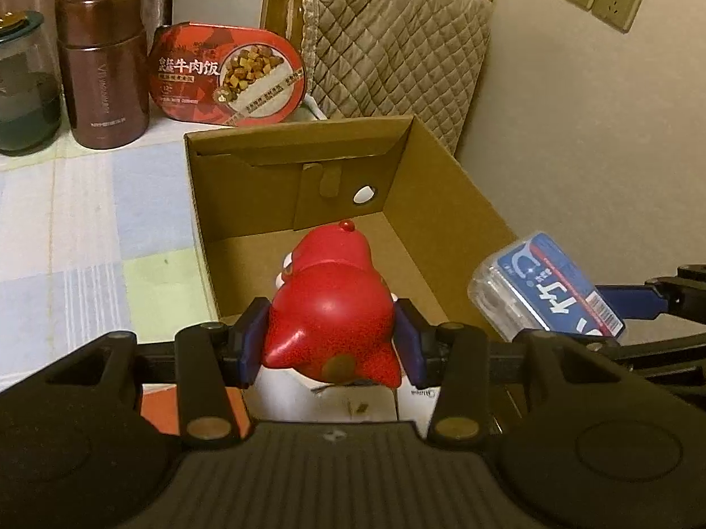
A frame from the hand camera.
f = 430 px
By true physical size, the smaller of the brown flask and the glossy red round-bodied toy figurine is the glossy red round-bodied toy figurine.
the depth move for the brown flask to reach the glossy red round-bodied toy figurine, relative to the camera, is closer
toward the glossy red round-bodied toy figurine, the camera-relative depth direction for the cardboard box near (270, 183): closer
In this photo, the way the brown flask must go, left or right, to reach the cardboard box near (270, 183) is right.
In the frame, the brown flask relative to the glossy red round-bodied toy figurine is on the left.
